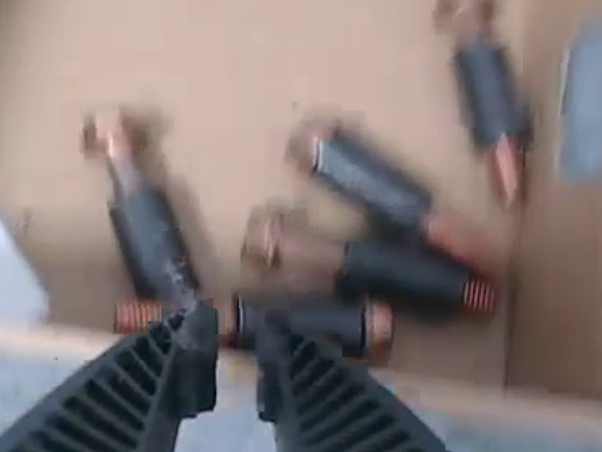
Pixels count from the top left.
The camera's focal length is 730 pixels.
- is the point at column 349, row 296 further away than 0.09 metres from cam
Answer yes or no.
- Yes.
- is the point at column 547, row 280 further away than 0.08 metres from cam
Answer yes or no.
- Yes.
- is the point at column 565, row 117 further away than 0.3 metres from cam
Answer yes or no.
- No.
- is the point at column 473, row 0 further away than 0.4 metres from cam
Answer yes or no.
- No.
